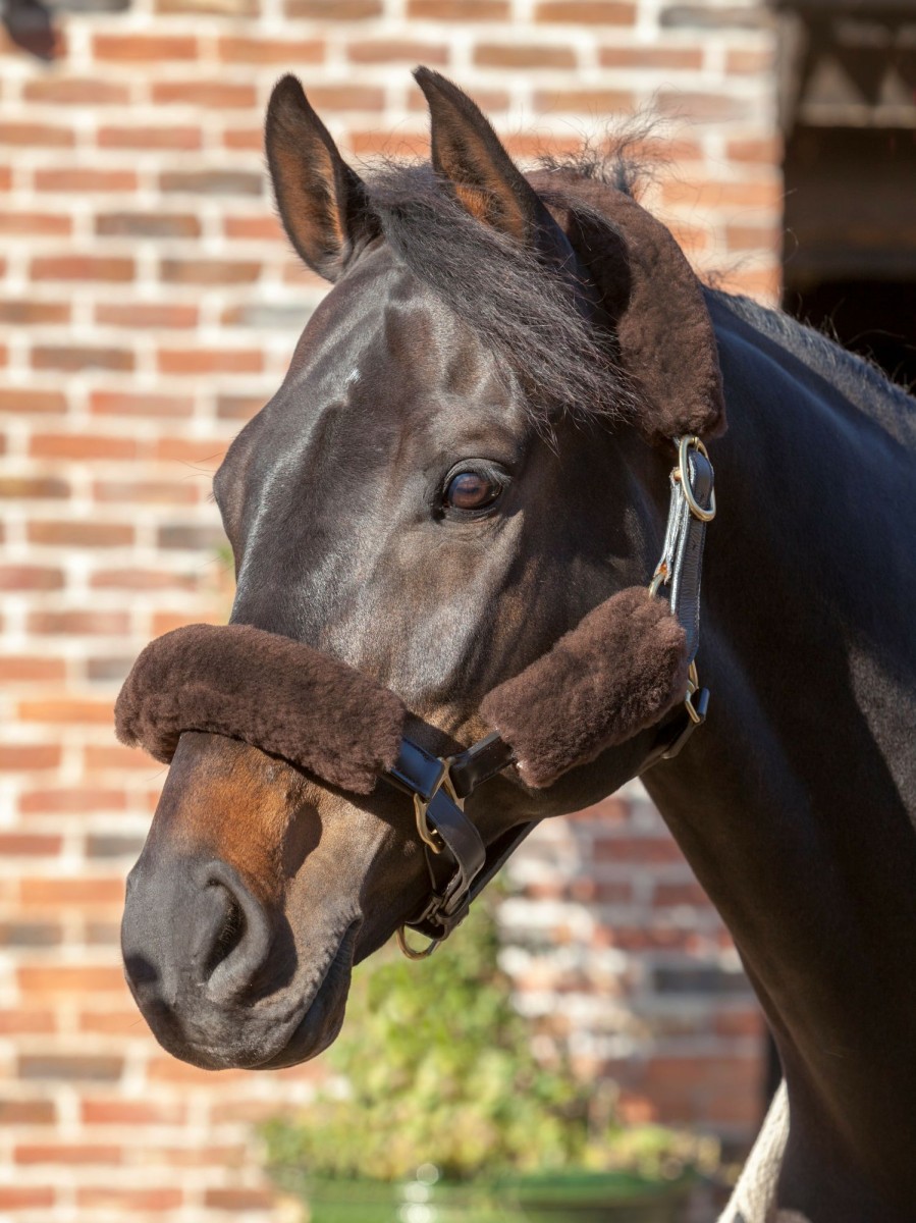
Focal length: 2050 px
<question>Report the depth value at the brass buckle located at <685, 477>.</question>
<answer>I'd say 131 cm.</answer>
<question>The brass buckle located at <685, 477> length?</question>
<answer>I'd guess 6 cm.</answer>
